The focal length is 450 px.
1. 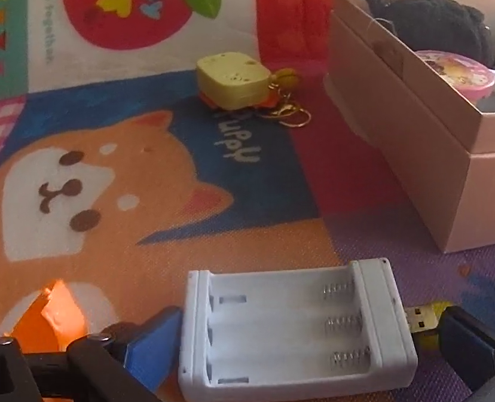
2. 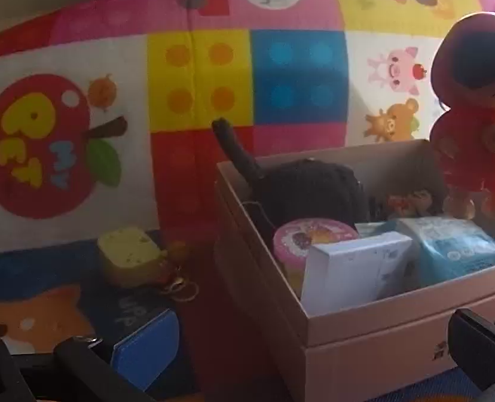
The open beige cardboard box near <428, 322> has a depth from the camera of 19.5 cm.
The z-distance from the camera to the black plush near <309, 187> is 31.3 cm.
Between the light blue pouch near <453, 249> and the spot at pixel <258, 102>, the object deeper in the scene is the spot at pixel <258, 102>.
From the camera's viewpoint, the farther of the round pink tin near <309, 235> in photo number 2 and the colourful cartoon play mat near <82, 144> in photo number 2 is the colourful cartoon play mat.
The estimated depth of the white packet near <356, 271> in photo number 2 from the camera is 25.3 cm.
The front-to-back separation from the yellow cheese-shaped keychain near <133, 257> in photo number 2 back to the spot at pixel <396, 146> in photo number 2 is 7.2 cm.
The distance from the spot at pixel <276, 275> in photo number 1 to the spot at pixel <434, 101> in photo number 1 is 9.7 cm.
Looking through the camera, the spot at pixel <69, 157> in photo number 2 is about 38.6 cm away.
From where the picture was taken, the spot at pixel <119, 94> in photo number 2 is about 39.1 cm away.
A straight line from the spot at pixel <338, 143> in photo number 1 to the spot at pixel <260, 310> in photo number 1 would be 13.7 cm long.
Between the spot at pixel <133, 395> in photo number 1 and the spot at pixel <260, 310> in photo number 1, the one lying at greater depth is the spot at pixel <260, 310> in photo number 1.
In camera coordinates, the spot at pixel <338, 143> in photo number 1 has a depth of 25.3 cm.
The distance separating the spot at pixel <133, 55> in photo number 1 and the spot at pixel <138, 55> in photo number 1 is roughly 0.5 cm.
